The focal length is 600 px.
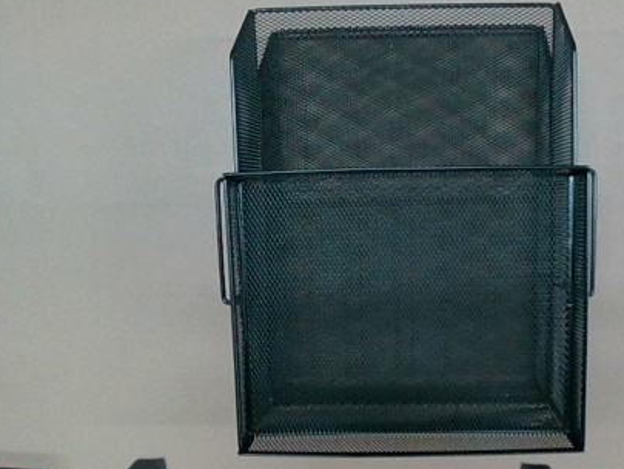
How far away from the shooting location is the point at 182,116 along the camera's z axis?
57.5 centimetres

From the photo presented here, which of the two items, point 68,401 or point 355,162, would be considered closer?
point 355,162

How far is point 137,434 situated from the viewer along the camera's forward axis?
0.60m

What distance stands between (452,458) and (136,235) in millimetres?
370

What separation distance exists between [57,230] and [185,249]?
0.406 ft

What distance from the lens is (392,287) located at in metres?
0.55

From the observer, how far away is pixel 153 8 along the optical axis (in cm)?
57.3

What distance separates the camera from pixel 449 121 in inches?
21.19

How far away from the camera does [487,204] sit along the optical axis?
1.760 feet

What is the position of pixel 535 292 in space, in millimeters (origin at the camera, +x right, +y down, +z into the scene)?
(208, 54, 532)

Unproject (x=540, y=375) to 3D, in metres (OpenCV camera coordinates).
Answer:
(0.207, 0.128, 0.517)

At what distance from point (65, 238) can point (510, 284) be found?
1.388 ft

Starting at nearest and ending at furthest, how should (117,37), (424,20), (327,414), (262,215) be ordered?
1. (262,215)
2. (327,414)
3. (424,20)
4. (117,37)

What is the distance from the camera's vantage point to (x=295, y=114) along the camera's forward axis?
55.9 centimetres

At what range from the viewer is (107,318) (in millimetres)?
597

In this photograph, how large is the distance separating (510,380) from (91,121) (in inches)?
18.18

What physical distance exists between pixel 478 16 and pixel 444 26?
0.105ft

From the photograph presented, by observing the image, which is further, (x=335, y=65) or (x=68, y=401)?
(x=68, y=401)

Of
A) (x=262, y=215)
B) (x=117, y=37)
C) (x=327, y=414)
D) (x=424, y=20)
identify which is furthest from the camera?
(x=117, y=37)

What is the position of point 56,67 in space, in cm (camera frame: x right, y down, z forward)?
(-23.4, -15.4, 58.9)

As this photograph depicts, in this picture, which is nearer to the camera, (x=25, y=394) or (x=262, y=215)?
(x=262, y=215)

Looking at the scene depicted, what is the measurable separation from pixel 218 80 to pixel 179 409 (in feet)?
1.03

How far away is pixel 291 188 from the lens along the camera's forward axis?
0.44m
